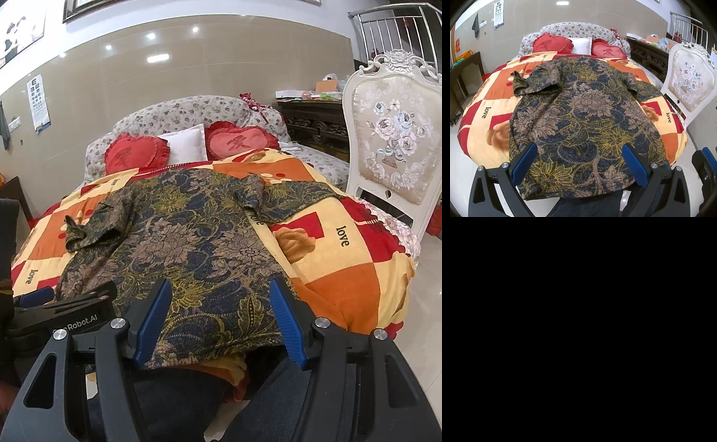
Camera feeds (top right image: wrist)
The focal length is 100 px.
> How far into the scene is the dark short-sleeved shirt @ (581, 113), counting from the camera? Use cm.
27.7
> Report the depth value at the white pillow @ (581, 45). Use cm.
84.2
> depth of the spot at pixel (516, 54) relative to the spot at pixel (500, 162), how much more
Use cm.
94.0
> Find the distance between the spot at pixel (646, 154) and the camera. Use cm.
18.5
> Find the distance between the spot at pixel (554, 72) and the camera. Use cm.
35.0
